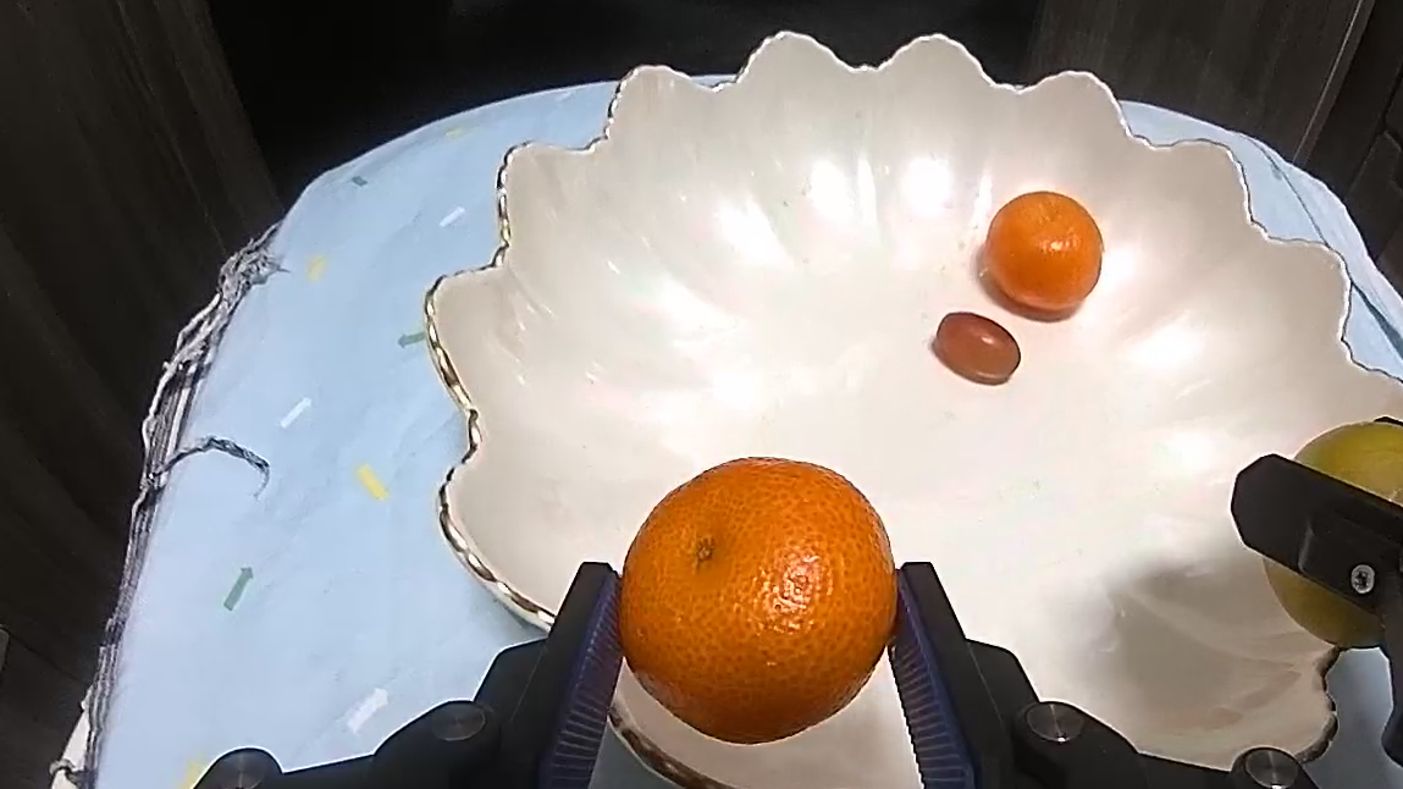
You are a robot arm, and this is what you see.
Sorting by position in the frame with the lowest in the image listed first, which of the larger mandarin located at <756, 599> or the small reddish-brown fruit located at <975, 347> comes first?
the larger mandarin
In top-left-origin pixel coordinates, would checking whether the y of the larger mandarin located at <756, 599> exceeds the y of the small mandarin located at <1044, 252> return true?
yes
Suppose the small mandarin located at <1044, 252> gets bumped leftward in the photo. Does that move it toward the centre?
yes
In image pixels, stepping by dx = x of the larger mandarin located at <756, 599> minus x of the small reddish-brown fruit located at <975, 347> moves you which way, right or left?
left
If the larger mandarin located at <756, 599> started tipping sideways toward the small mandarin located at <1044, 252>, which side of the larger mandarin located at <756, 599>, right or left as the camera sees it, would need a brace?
right
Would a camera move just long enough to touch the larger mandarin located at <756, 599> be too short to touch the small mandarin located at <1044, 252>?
yes
